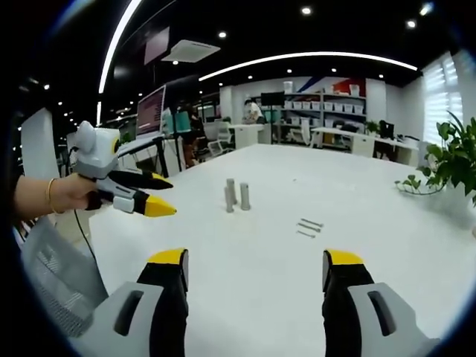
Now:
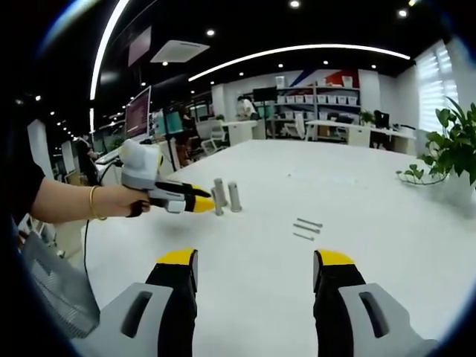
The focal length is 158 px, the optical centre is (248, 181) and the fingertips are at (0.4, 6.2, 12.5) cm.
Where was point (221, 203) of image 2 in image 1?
[231, 201]
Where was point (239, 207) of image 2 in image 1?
[248, 206]
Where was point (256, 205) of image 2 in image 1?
[263, 205]
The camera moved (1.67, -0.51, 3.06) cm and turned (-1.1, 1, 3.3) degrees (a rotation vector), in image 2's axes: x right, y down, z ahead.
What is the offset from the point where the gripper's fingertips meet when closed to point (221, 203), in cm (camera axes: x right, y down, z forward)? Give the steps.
Same point in image 1: (231, 201)
Lens distortion: small
Corrected for the turn = (231, 201) rotated by (1.1, -1, -3.3) degrees = (229, 199)
Disparity in x = 229 - 221 = 8 px, too small to triangulate
Estimated depth ~ 36.6 cm
Right of the camera = (x - centre x) * depth / focal length = (221 - 248) * 36.6 / 158 = -6.3 cm
Down from the camera = (y - centre y) * depth / focal length = (203 - 181) * 36.6 / 158 = 5.1 cm
Offset = (right, down, depth) - fingertips = (-6.3, 5.1, 36.6) - (0.4, 6.2, 12.5) = (-6.7, -1.1, 24.1) cm
Between the fingers? no
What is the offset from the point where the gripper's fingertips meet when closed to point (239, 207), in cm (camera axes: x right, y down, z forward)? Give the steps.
Same point in image 1: (248, 206)
Lens distortion: small
Corrected for the turn = (248, 206) rotated by (1.1, -1, -3.3) degrees = (247, 203)
Disparity in x = 247 - 239 = 8 px, too small to triangulate
Estimated depth ~ 34.3 cm
Right of the camera ~ -2.0 cm
Down from the camera ~ 5.8 cm
Offset = (right, down, depth) - fingertips = (-2.0, 5.8, 34.3) - (0.4, 6.2, 12.5) = (-2.4, -0.4, 21.8) cm
Between the fingers? no
